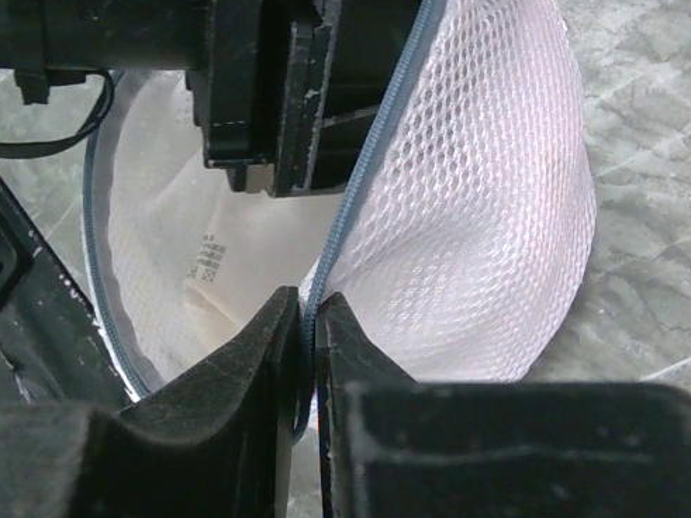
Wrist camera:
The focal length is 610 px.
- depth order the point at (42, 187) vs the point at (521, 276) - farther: The point at (42, 187)
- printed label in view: Y
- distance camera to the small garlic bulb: Small garlic bulb not found
